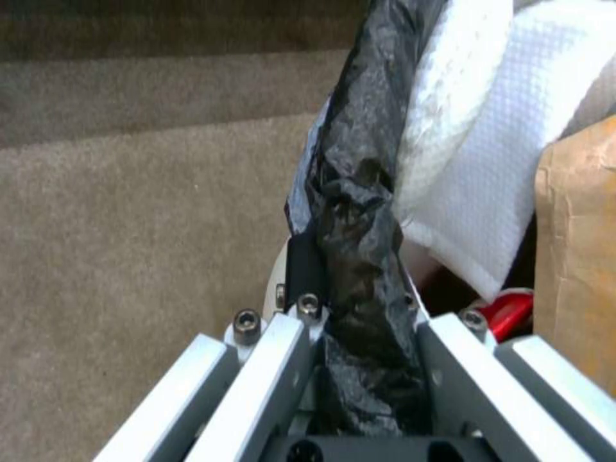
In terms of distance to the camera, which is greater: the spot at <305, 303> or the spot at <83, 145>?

spot at <83, 145>

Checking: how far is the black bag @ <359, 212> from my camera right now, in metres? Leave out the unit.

0.104

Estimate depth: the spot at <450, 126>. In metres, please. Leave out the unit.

0.124

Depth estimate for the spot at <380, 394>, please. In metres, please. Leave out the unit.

0.090

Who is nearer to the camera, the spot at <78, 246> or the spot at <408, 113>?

spot at <408, 113>

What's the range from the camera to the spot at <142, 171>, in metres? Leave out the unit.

0.453

